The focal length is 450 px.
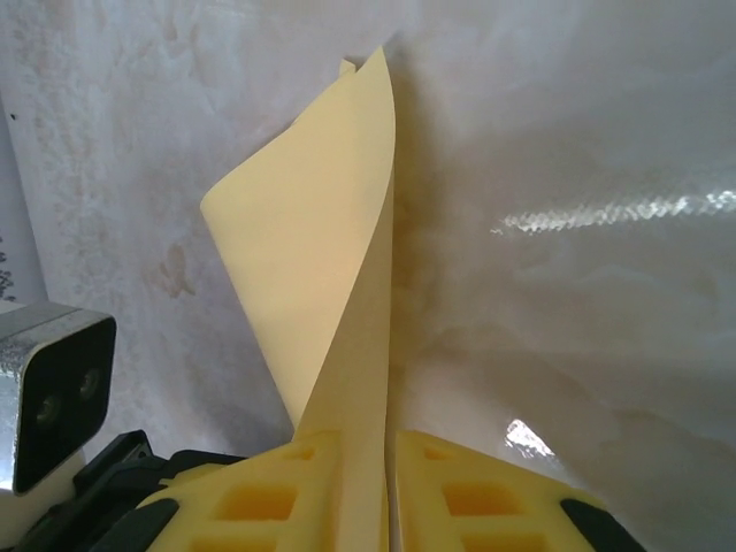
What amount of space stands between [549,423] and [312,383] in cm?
7.2

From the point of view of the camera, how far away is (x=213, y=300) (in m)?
0.201

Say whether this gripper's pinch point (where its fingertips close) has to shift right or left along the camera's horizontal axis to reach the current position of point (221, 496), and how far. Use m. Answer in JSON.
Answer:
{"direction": "left", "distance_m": 0.022}

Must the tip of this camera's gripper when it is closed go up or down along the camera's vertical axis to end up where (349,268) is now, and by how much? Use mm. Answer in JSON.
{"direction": "up", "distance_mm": 39}

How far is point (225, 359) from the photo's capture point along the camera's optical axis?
0.663 ft

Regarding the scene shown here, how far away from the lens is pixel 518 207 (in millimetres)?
87

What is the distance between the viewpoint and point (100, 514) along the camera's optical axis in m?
0.142

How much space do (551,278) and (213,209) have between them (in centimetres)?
12.4

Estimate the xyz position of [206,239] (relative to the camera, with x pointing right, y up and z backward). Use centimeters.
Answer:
(-7.0, 1.8, -19.4)

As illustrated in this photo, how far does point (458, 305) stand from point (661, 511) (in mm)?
52

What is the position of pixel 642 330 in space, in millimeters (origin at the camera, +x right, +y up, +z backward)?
(46, -8, -75)

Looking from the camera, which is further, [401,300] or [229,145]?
[229,145]

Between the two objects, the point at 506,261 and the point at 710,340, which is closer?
the point at 710,340

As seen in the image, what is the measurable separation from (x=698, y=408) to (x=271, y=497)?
0.226 feet

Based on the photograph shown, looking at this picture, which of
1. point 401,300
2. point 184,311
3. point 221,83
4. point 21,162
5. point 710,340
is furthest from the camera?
point 21,162

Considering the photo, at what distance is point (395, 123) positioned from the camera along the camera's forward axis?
0.105 metres

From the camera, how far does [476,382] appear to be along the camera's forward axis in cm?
10.2

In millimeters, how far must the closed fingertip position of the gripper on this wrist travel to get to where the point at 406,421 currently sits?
30

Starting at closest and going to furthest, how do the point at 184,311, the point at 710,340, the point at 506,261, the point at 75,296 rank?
the point at 710,340 → the point at 506,261 → the point at 184,311 → the point at 75,296

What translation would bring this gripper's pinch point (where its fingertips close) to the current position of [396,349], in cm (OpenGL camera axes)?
(0.7, 1.7, -2.6)

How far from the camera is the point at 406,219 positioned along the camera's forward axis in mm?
109

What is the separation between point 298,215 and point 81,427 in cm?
9.1

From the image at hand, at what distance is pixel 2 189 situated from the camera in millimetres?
575

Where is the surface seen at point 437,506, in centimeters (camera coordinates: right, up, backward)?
(1.0, -3.1, -6.2)

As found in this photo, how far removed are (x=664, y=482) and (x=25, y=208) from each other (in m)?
0.726

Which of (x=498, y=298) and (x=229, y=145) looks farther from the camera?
(x=229, y=145)

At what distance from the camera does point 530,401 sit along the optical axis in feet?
0.304
